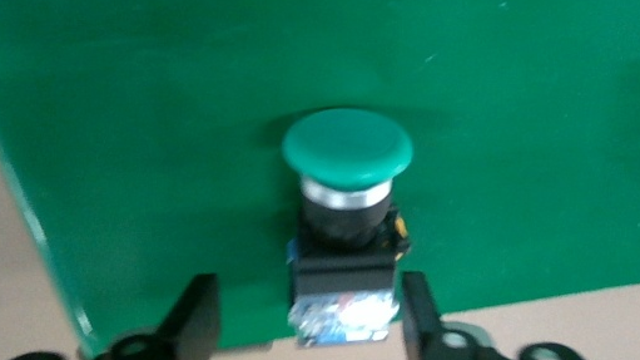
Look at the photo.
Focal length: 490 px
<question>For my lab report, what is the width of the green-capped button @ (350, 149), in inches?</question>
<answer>~1.6 inches</answer>
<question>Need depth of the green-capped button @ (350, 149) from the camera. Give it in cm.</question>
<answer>~14.9 centimetres</answer>
